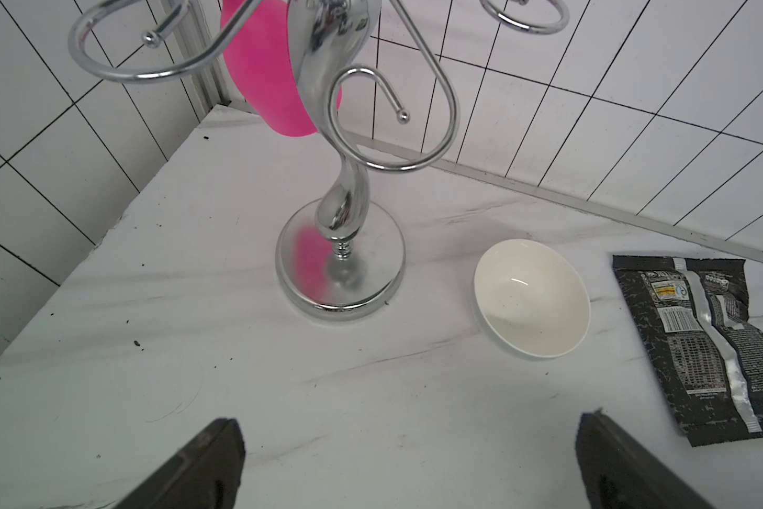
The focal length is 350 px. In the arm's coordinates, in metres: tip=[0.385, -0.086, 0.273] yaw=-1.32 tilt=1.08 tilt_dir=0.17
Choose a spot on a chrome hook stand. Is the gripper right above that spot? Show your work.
Chrome hook stand: at (341, 242)
Where the gripper would land: (355, 470)
Gap right in the image ≈ -0.029 m
Gap up in the image ≈ 0.183 m
Image right, in the arm's axes = (cos(yaw), sin(yaw)) = (cos(-1.32), sin(-1.32)) = (0.248, -0.969)
Image up, in the arm's axes = (-sin(yaw), cos(yaw)) = (0.969, 0.248)
Move = gap right × image right + gap up × image up = -0.029 × (0.248, -0.969) + 0.183 × (0.969, 0.248) = (0.170, 0.073) m
New position = tip + move = (0.385, -0.086) + (0.170, 0.073) = (0.555, -0.013) m
Length of the move = √(0.170² + 0.073²) = 0.185 m
Lined up (within 0.02 m)? 0.185 ≥ 0.02, so no
